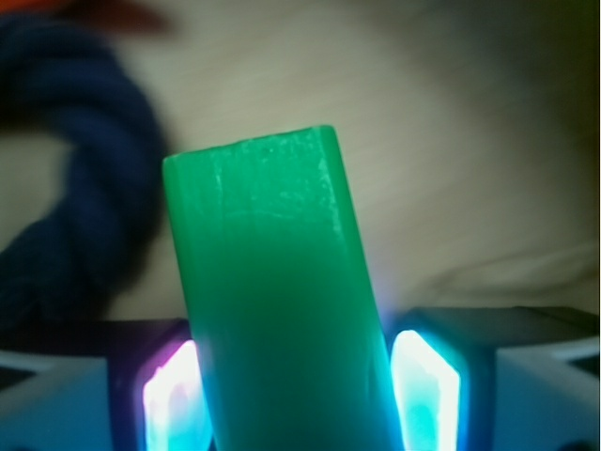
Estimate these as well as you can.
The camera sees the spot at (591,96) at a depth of 2.5 in.
